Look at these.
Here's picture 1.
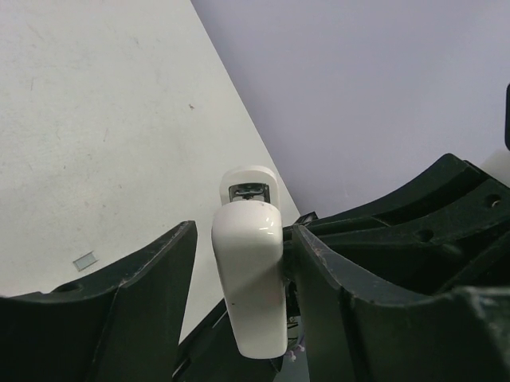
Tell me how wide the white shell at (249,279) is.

26 millimeters, roughly.

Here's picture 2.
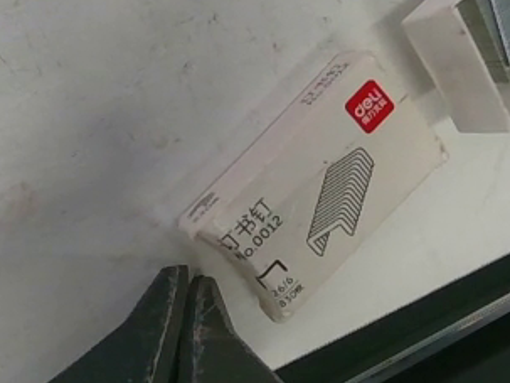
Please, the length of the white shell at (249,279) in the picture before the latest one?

Looks like 97 millimeters.

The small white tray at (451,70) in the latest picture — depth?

Its depth is about 135 millimeters.

